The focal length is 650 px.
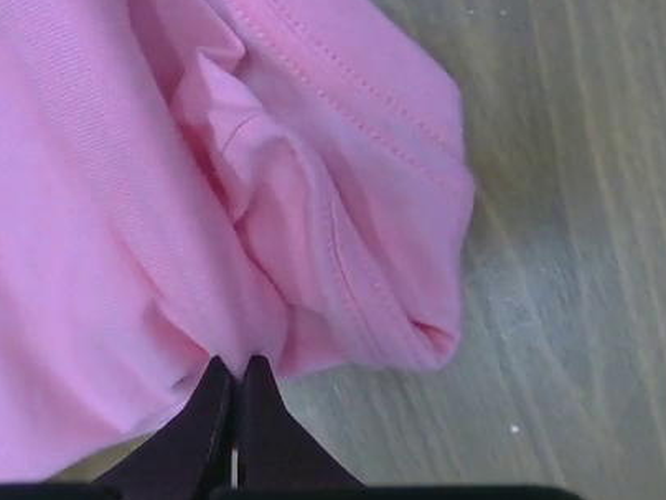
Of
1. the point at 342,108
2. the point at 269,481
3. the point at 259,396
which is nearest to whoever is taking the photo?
the point at 269,481

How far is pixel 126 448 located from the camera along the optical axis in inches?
7.21

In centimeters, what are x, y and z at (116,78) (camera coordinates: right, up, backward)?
(-4.4, 3.5, -13.2)

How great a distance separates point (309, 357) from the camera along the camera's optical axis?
0.156 m

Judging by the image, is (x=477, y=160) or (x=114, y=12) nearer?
(x=114, y=12)

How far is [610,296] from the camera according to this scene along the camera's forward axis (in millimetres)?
161

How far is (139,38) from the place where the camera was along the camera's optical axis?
0.138 meters

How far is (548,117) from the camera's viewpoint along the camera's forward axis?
0.495 feet

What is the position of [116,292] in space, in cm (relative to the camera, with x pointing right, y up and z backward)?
(-5.3, -1.0, -15.5)

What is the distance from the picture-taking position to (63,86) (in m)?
0.133

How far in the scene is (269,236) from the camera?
5.69 inches

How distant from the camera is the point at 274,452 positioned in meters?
0.089

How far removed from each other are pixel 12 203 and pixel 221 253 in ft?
0.200

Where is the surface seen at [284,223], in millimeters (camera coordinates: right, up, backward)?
(-11, 6, -142)

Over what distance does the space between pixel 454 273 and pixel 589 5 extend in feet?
0.203

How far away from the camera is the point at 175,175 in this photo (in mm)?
136

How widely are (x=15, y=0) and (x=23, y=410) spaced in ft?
0.364

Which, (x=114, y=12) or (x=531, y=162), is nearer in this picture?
(x=114, y=12)

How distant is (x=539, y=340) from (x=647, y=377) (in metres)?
0.027

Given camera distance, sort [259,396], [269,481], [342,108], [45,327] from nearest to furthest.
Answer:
[269,481], [259,396], [342,108], [45,327]

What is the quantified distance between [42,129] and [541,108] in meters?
0.114

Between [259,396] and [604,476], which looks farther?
[604,476]
